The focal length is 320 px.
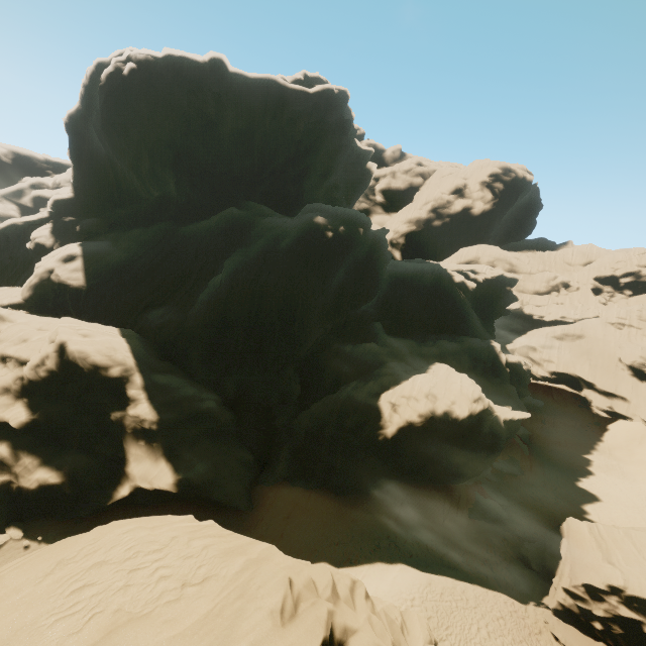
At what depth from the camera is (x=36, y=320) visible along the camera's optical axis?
94.3 ft

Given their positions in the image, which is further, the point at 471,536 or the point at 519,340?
the point at 519,340

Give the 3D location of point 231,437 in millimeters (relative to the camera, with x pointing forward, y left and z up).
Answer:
(29109, 8232, -10325)

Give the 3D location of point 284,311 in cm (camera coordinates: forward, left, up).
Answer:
(3231, 389, 116)

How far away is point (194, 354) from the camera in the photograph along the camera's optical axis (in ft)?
108

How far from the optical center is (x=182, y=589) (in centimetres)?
743

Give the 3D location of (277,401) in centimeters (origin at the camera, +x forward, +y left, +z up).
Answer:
(3167, 450, -767)

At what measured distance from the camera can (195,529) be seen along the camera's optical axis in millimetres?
9844

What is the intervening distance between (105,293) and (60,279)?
5.09 meters

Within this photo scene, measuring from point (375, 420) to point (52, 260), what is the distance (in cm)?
4036

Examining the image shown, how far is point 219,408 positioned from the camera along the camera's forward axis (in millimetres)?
29156

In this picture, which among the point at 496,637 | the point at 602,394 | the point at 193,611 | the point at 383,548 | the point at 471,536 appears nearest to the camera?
the point at 193,611

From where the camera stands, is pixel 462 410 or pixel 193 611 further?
pixel 462 410

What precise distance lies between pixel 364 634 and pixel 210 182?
150 ft

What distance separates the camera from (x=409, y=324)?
41.3 meters

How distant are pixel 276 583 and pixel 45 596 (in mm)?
4882

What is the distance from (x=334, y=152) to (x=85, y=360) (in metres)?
44.6

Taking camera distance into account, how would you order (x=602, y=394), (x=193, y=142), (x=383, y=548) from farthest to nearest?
(x=602, y=394), (x=193, y=142), (x=383, y=548)

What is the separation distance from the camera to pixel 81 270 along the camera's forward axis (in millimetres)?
36844

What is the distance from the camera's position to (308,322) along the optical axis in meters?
33.1

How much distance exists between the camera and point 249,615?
21.9 ft

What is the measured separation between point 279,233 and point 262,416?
19384mm

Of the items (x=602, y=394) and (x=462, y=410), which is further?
(x=602, y=394)
